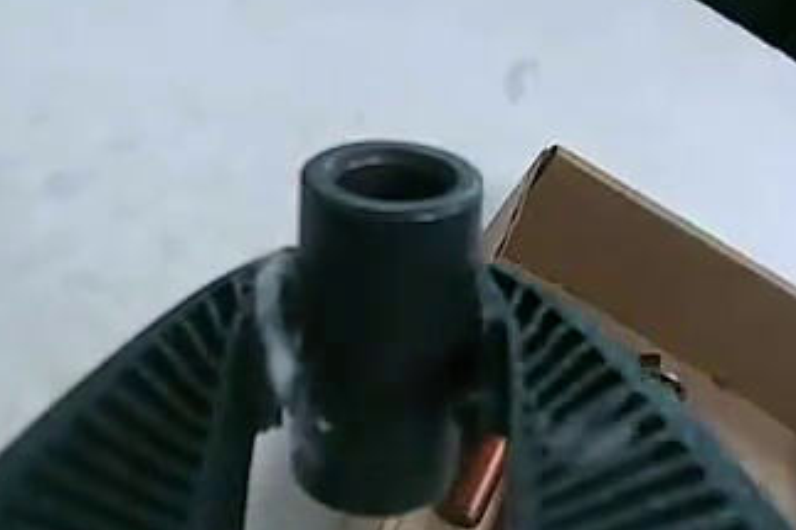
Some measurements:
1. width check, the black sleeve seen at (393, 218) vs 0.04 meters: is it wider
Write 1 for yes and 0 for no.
0
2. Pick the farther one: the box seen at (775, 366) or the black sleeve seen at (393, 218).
box
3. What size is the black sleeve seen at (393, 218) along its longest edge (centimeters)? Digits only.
4.3
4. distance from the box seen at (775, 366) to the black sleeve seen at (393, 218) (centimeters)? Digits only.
28.8
